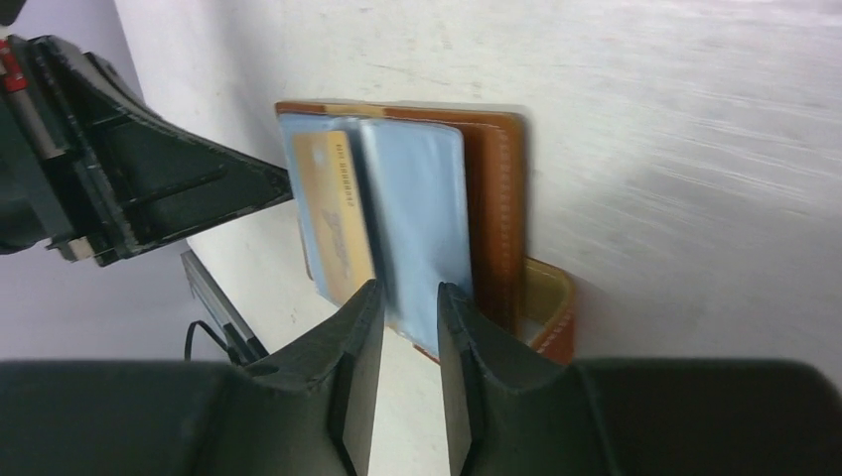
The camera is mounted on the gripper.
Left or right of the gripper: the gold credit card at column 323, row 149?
Left, that's it.

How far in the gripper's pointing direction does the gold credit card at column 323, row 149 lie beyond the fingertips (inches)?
2.4 inches from the fingertips.

